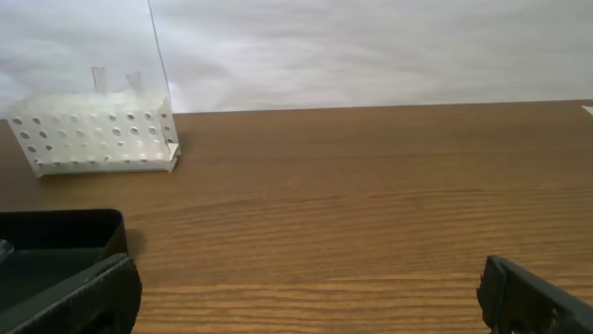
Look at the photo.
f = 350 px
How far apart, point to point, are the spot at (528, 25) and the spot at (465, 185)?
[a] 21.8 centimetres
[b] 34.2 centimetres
[b]
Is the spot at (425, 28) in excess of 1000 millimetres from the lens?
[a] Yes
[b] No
[b]
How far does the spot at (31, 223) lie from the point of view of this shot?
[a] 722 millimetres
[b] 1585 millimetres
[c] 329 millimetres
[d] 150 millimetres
[c]
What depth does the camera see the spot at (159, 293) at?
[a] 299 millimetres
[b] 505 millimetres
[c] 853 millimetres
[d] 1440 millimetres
[a]
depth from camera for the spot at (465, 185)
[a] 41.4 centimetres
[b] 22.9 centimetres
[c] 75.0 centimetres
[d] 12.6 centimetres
[a]
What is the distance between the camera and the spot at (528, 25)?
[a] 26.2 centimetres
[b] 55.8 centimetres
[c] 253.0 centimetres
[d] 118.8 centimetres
[b]
